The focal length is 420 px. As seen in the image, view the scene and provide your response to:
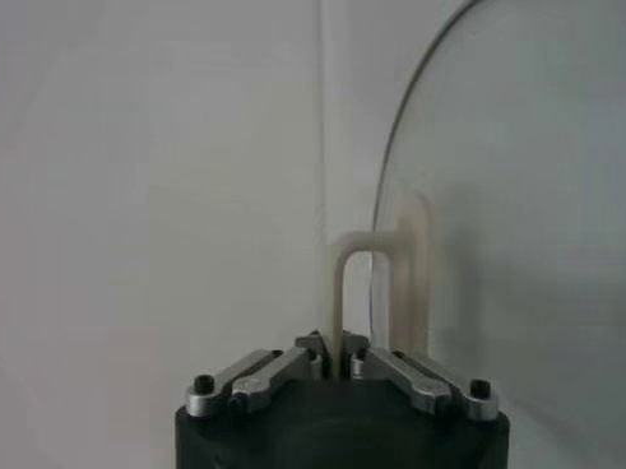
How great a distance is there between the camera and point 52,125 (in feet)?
1.648

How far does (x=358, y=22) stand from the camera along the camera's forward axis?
0.381 metres

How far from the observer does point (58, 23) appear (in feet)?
1.635

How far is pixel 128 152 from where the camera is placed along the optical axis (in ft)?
1.696

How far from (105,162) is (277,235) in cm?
22.9

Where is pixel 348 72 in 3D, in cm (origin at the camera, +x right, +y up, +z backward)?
(3.6, 16.2, -42.0)

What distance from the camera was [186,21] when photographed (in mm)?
521

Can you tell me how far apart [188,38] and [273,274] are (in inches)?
12.42

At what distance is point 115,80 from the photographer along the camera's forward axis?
20.13 inches

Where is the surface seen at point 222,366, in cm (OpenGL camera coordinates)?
(-11.7, -17.1, -54.3)

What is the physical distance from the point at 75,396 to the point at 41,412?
0.143 feet

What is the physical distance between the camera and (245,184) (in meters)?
0.540

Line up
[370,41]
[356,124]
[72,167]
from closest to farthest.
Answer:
[370,41] < [356,124] < [72,167]

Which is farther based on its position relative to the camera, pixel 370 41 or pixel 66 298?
pixel 66 298

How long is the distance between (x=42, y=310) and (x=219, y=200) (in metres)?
0.252

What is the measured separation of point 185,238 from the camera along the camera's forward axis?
1.741ft

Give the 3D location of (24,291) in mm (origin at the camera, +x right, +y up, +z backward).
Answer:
(-349, -69, -504)

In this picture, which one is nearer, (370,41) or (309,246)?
(370,41)

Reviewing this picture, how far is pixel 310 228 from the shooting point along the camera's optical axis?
0.555 m

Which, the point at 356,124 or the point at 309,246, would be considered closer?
the point at 356,124

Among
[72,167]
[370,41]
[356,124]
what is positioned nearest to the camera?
[370,41]

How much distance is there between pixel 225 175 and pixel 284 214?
0.091 meters

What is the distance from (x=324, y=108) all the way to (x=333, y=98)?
0.159 feet
